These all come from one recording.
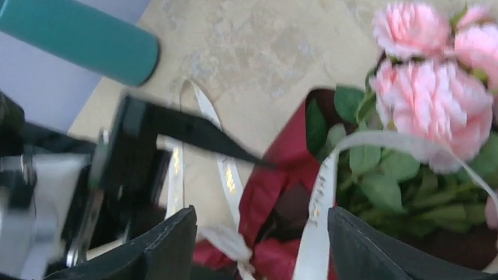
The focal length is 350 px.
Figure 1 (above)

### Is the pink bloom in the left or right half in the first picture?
right

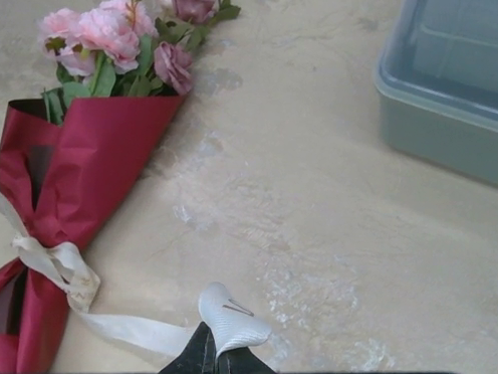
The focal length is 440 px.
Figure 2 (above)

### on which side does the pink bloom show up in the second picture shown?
left

